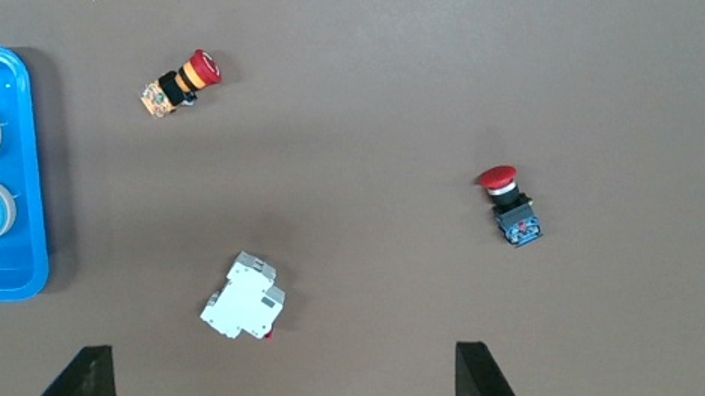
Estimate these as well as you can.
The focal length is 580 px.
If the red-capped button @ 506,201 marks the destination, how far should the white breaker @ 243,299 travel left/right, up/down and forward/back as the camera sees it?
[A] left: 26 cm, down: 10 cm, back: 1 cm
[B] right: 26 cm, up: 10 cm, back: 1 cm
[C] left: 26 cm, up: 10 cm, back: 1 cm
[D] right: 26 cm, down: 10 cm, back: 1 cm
[B]
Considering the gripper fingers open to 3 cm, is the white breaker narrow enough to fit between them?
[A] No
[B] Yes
[A]
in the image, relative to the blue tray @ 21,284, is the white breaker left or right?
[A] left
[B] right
[B]
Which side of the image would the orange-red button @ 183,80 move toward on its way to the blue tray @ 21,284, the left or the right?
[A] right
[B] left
[B]
